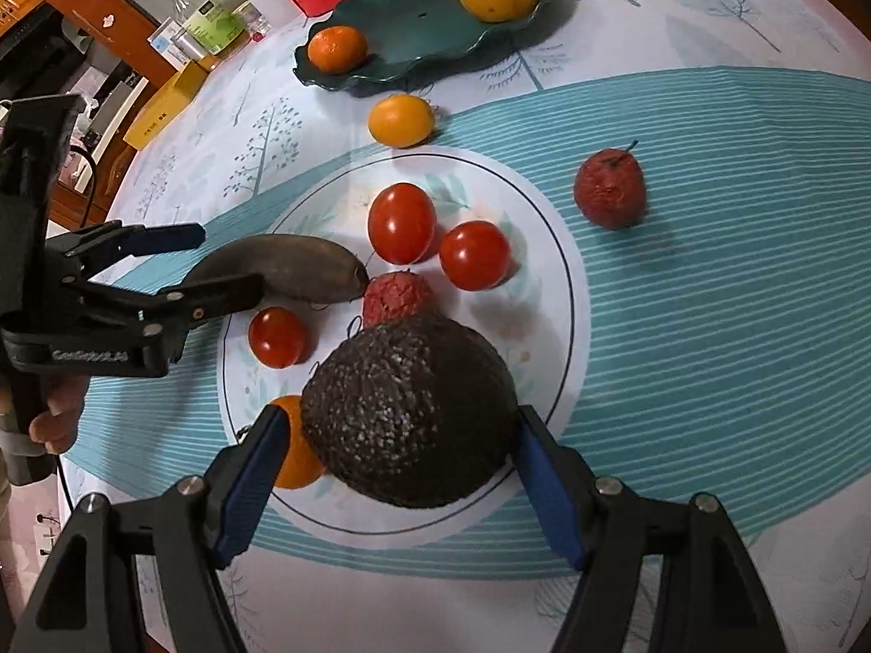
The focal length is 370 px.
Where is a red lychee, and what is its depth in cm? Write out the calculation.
Location: (397, 298)
Endpoints: (362, 303), (432, 288)
Apparent size = √((432 - 362)² + (303 - 288)²) = 72 px
Actual size ≈ 2.7 cm
Distance from the camera = focal length · actual size / apparent size = 370 · 2.7 / 72 = 13.9 cm
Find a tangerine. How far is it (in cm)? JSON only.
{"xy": [336, 48], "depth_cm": 22.7}
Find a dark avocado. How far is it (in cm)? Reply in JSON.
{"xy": [412, 410], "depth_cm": 9.0}
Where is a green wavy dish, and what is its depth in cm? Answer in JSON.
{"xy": [415, 45], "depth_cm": 22.9}
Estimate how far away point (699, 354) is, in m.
0.102
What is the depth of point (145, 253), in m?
0.195
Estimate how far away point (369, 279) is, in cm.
17.1
